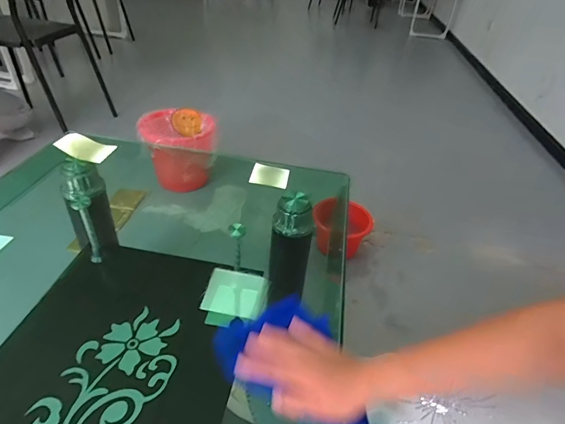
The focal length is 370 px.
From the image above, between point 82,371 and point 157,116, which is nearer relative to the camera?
point 82,371

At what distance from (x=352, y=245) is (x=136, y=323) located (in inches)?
28.51

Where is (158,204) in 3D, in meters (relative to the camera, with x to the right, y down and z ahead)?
(-0.481, -0.031, 1.413)

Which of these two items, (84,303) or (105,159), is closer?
(84,303)

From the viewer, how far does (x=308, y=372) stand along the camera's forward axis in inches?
17.14

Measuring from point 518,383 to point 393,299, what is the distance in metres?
0.806

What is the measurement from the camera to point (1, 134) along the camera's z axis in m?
1.639

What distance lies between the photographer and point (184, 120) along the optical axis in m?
1.503

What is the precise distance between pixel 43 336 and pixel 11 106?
1384mm

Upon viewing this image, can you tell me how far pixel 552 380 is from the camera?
1.116 ft

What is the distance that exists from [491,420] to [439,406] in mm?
53

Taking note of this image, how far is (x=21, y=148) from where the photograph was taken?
5.642 ft

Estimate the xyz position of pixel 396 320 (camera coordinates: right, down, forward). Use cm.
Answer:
(34.0, 32.4, 108.9)

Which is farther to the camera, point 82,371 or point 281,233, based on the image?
point 281,233

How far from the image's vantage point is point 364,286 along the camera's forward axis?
1167 millimetres

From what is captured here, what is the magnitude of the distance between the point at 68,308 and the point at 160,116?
36.10 inches

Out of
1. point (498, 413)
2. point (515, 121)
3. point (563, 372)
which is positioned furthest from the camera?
point (515, 121)

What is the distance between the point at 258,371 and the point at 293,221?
36.8 cm

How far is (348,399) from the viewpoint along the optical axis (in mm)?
415

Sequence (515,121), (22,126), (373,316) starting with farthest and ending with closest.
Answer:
1. (515,121)
2. (22,126)
3. (373,316)

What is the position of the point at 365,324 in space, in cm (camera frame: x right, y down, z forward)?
(24.0, 32.4, 105.3)

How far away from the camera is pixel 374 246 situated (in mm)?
1343

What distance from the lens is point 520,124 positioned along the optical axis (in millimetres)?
1952
